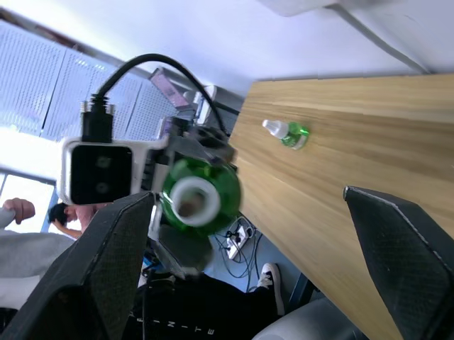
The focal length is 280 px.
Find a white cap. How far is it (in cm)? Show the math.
Pixel: (275, 128)
Edges: (263, 121), (287, 133)
Apparent size = √((287 - 263)² + (133 - 121)²) = 27 px
Real size ≈ 4.6 cm
Depth = focal length × real size / apparent size = 280 × 4.6 / 27 = 47.7 cm
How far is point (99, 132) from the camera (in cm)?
19.6
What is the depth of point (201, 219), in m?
0.138
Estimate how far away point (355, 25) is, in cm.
30.6
